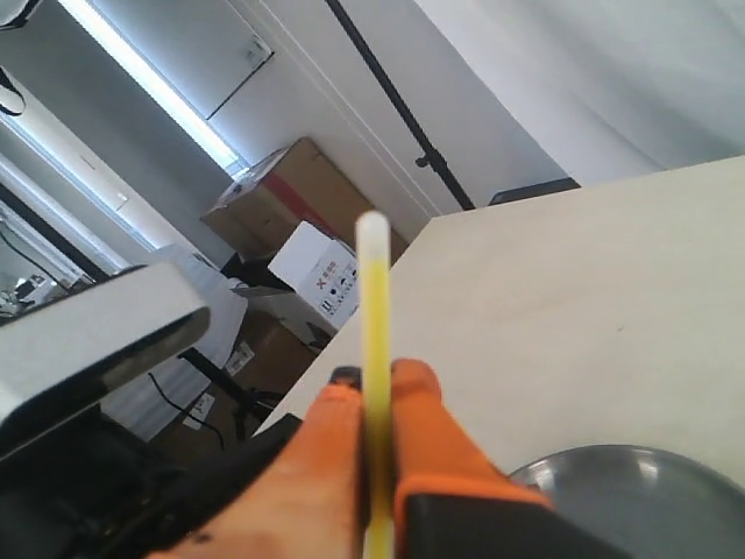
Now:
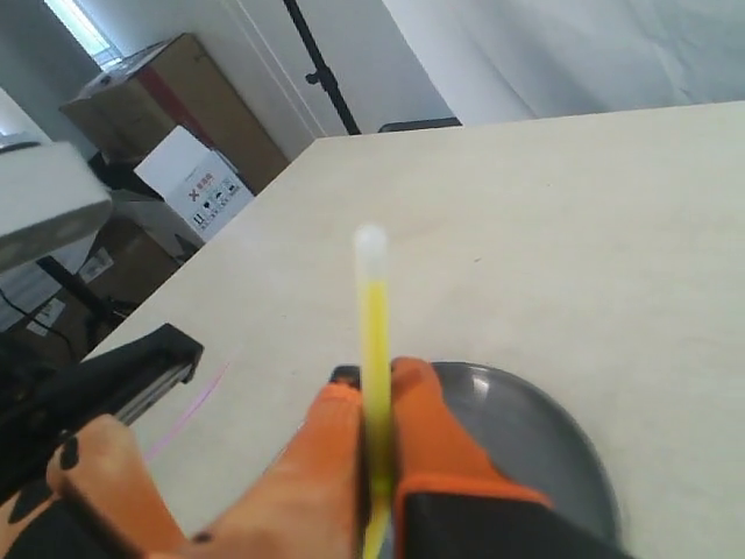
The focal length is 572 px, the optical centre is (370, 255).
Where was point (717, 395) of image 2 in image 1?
out of view
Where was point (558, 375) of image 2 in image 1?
[737, 454]
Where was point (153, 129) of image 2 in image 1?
[281, 227]
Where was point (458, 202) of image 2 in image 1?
[588, 267]
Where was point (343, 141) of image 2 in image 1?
[458, 217]
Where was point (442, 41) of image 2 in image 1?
[549, 109]
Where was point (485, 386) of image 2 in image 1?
[654, 470]
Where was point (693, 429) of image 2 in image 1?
out of view
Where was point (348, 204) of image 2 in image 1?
[472, 280]
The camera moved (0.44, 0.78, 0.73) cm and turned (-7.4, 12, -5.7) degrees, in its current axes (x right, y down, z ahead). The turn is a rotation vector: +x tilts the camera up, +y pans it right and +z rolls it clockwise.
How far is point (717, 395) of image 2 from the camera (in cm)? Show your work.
In image 1: out of view, so can't triangulate
Estimated depth ≈ 33.3 cm
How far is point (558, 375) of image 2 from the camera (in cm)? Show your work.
In image 1: (737, 454)
Lens distortion: small
Corrected for the turn = (737, 454) rotated by (7.4, -12, 5.7) degrees = (562, 384)
Shift in y = 384 − 375 = 9 px, too small to triangulate
Estimated depth ≈ 39.3 cm
